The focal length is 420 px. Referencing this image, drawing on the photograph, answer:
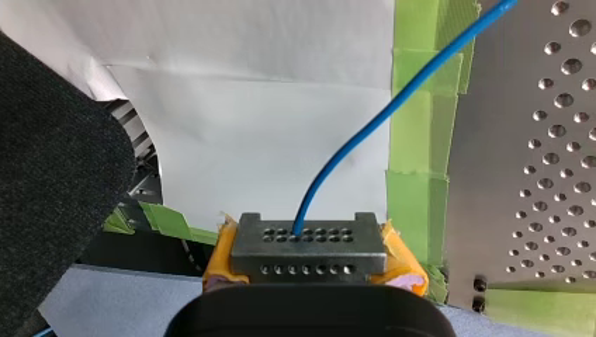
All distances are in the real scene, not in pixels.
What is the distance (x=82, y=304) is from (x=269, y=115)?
379 mm

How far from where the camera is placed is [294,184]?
1.200 feet

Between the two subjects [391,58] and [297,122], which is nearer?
[391,58]

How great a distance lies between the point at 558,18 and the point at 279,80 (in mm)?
171

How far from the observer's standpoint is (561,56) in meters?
0.216

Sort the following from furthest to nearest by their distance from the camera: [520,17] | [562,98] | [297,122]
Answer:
[297,122], [562,98], [520,17]

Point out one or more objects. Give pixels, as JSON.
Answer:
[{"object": "thin blue cable", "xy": [420, 83]}]

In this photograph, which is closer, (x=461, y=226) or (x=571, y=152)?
(x=571, y=152)

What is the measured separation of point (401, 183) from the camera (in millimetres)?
314

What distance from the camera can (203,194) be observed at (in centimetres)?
44.4

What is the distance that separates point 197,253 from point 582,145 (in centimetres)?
74.0

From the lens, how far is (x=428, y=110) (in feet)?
0.871

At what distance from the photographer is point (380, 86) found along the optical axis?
0.879 feet

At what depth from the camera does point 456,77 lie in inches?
9.64

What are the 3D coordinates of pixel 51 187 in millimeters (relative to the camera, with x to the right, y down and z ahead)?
(-218, 6, 372)

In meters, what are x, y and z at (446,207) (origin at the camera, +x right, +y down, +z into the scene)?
(0.108, 0.020, 0.312)

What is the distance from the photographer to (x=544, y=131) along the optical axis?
24.6 cm

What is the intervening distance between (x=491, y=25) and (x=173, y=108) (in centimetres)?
27.4
